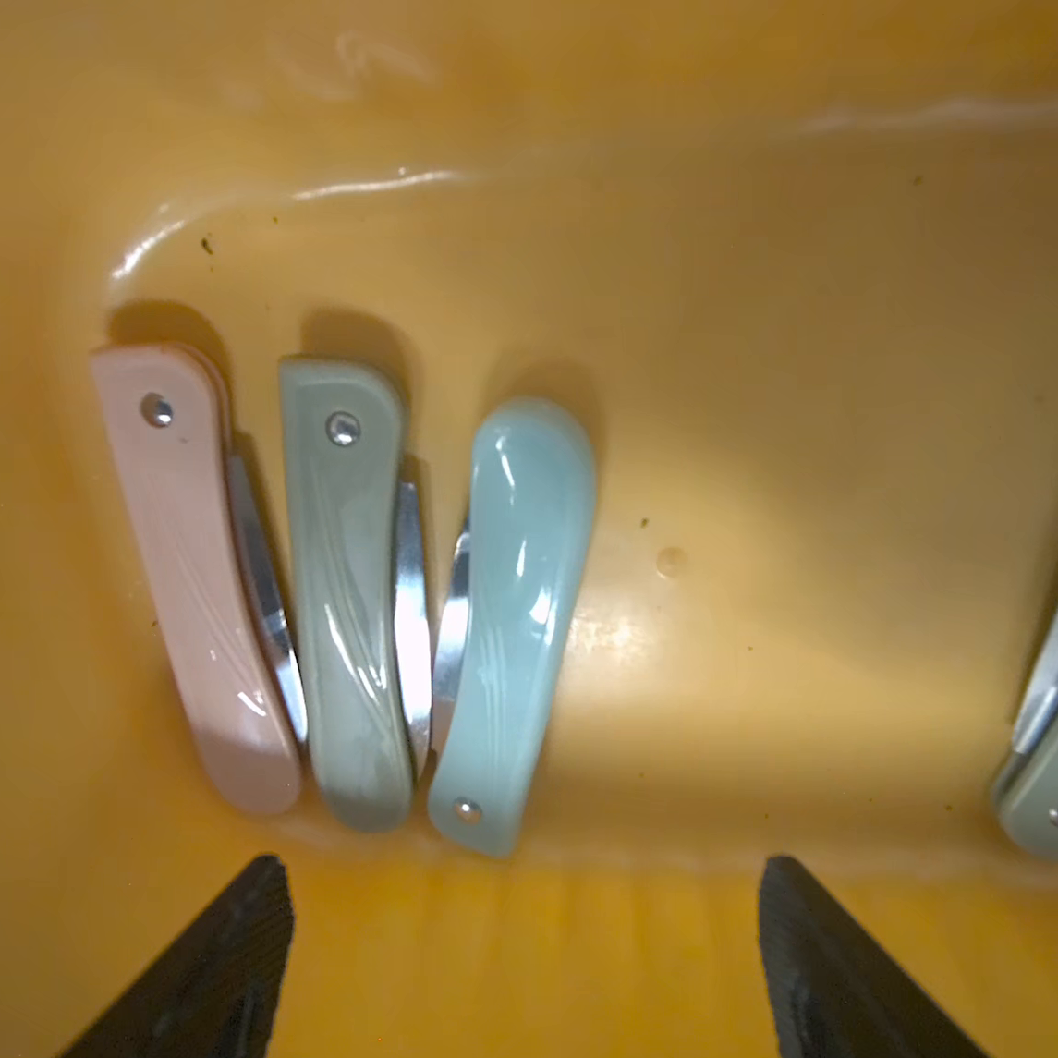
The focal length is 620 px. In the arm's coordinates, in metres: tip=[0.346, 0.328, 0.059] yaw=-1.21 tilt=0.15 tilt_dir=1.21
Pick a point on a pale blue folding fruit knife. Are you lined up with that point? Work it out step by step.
Pale blue folding fruit knife: pixel (529, 525)
Spot straight below the gripper: (538, 729)
Error right in the image ≈ -0.003 m
Error up in the image ≈ 0.043 m
Image right, in the arm's axes = (cos(yaw), sin(yaw)) = (cos(-1.21), sin(-1.21)) = (0.353, -0.936)
Image up, in the arm's axes = (-sin(yaw), cos(yaw)) = (0.936, 0.353)
Move = error right · image right + error up · image up = -0.003 · (0.353, -0.936) + 0.043 · (0.936, 0.353) = (0.039, 0.018) m
Goal = tip + move = (0.346, 0.328) + (0.039, 0.018) = (0.385, 0.346) m
Length of the move = √(0.039² + 0.018²) = 0.043 m
Lined up (within 0.02 m)? 0.043 ≥ 0.02, so no
